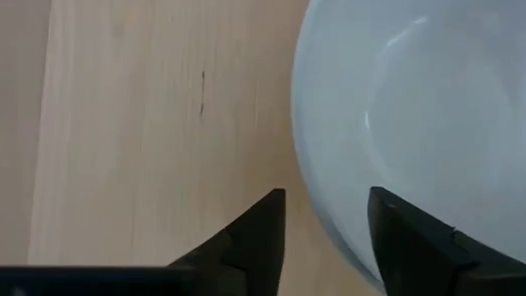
Question: Looking through the gripper camera, what's the vertical distance between the gripper's aim line and the white bowl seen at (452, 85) (mm)?
Answer: For the arm to point straight at the white bowl, its up/down shift in the gripper's own frame is 30 mm up.

Question: The white bowl right of the gripper? Yes or no?
Answer: yes

Question: After a 20 mm push forward along its pointing axis, is the end effector still shy of the white bowl? Yes or no?
Answer: yes

